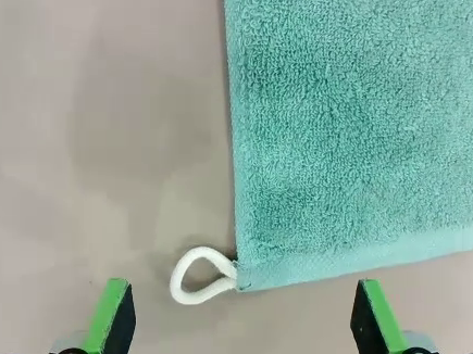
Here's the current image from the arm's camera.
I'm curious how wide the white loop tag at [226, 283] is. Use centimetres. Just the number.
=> 2.9
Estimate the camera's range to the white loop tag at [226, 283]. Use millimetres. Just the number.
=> 175
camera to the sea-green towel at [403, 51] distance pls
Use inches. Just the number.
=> 5.7
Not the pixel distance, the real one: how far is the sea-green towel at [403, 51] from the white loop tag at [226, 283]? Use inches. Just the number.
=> 5.0
